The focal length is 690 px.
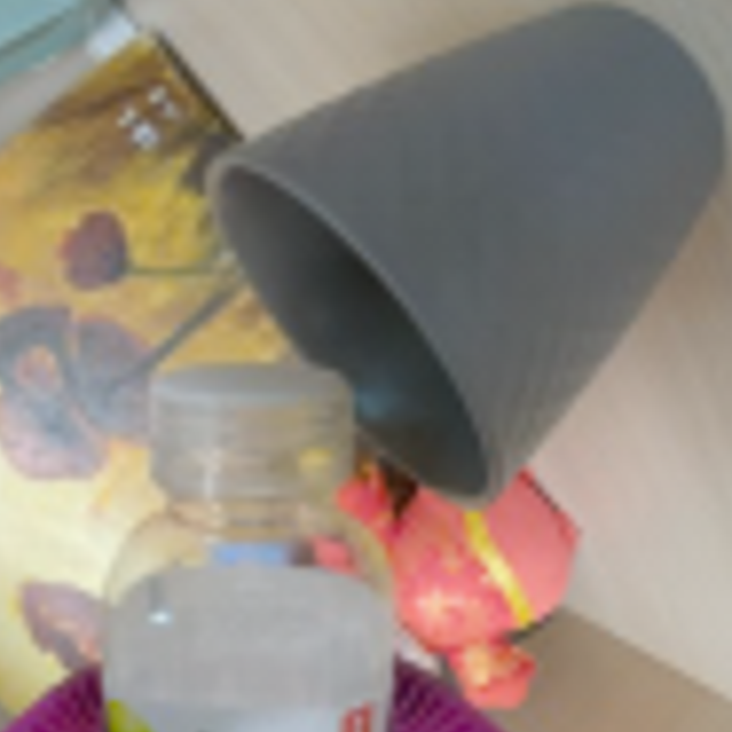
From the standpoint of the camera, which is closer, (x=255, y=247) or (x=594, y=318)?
(x=594, y=318)

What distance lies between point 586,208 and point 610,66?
0.133ft

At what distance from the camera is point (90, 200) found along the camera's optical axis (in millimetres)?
392

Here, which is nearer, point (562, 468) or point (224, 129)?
point (562, 468)

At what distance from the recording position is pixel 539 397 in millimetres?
113

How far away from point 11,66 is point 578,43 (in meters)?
0.367

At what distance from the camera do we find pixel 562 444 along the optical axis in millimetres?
345

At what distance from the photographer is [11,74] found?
367mm

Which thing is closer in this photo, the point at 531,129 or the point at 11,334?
the point at 531,129

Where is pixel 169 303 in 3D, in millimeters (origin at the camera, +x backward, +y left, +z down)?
(-410, 119, -39)

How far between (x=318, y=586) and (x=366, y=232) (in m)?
0.055

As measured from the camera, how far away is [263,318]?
42.2 cm

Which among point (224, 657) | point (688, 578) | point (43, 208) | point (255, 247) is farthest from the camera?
point (43, 208)

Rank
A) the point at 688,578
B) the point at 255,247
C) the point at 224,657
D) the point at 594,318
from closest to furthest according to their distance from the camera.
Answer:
the point at 224,657 → the point at 594,318 → the point at 255,247 → the point at 688,578

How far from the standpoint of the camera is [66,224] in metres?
0.391

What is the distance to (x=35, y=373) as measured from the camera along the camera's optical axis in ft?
1.314

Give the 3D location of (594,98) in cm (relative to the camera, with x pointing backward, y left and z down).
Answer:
(-12.4, -4.7, -5.2)

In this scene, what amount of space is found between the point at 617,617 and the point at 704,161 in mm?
371

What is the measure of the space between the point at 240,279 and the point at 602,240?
323 mm

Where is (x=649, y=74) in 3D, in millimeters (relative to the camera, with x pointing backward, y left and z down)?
(-133, -65, -63)

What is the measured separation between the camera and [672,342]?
8.72 inches

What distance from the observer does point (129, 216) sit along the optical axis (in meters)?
0.398

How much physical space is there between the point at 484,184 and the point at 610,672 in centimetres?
41.7
